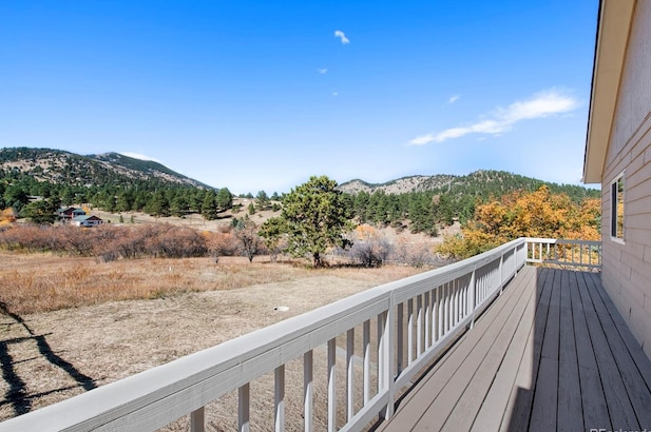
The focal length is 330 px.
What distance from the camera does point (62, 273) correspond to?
44.0ft

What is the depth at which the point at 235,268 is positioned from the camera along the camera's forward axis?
17.4 meters

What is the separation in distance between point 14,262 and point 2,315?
44.2ft

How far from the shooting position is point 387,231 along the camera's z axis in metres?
49.4

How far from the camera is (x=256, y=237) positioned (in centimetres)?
2434

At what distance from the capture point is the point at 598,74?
16.3 ft

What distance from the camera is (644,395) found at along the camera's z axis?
259 centimetres

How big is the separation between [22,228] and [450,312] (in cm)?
3466

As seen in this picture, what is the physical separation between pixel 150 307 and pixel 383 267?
48.2ft

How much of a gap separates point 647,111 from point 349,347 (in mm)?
3986

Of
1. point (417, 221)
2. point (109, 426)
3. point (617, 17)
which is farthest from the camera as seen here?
point (417, 221)

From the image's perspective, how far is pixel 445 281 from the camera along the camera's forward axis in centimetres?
301

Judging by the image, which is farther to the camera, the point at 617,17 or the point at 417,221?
the point at 417,221

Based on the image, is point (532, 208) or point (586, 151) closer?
point (586, 151)

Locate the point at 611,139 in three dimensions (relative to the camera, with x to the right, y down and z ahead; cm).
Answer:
(522, -139, 610)

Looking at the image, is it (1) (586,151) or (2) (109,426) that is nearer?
(2) (109,426)

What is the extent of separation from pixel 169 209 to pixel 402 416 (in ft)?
164

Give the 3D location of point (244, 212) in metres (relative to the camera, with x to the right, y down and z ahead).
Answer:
(-13.01, -0.59, 52.64)

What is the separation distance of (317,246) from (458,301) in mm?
15051

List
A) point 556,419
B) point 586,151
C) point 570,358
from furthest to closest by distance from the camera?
point 586,151
point 570,358
point 556,419

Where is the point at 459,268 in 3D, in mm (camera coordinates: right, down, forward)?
(1371, 535, 3388)

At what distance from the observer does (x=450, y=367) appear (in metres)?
2.93

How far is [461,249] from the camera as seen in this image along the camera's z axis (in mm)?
21364
